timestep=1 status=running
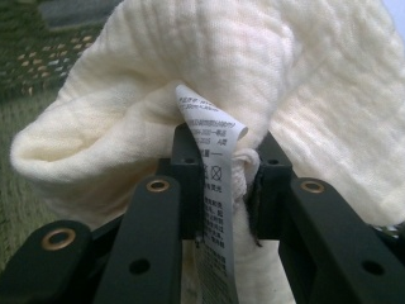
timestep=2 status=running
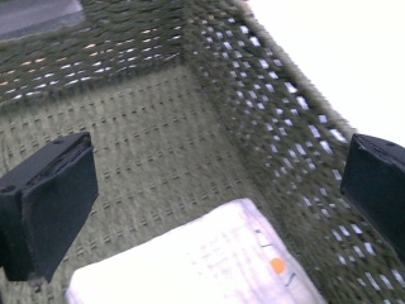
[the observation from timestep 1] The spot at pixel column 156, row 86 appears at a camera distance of 10.7 cm.
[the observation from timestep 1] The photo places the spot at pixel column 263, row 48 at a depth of 9.2 cm.
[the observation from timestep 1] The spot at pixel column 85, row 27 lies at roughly 26.4 cm from the camera.
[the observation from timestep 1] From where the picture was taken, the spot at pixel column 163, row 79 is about 10.4 cm away.
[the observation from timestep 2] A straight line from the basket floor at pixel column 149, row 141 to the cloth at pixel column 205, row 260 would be 11.8 cm long.
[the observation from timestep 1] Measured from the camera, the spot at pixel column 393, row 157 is 11.1 cm away.
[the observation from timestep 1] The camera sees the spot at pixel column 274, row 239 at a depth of 8.6 cm.
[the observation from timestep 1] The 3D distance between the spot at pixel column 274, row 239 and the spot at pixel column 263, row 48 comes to 6.3 cm.
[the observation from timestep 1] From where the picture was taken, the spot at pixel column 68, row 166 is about 9.8 cm away.
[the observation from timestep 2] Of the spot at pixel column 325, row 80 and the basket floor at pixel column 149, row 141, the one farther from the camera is the spot at pixel column 325, row 80.
